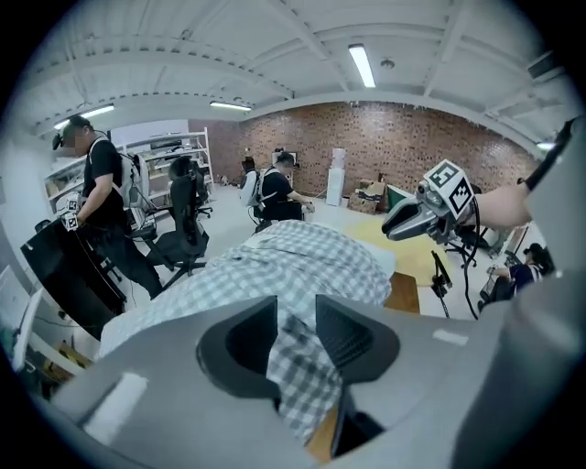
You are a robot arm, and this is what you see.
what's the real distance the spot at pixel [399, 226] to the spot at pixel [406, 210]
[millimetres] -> 53 mm
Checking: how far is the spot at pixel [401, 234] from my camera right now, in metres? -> 0.228 m
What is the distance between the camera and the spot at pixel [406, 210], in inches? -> 10.0 in
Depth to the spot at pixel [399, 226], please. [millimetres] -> 236 mm
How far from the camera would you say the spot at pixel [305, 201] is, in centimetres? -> 165.3 cm
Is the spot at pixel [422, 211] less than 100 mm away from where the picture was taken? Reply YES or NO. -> NO
